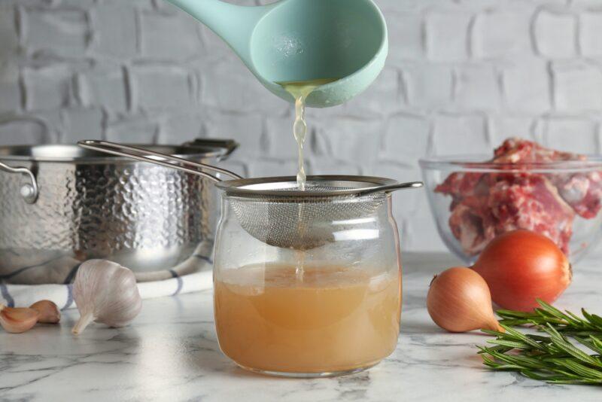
### Can u tell how long the strainer rim seen at (296, 193) is
[m] Format: JSON
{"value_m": 0.107}

### Does the yellow onion seen at (460, 301) surpass 0.02 meters in width? Format: JSON
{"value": true}

### Ignore everything else; how wide is the glass jar seen at (308, 287) (m)? Format: JSON
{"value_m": 0.109}

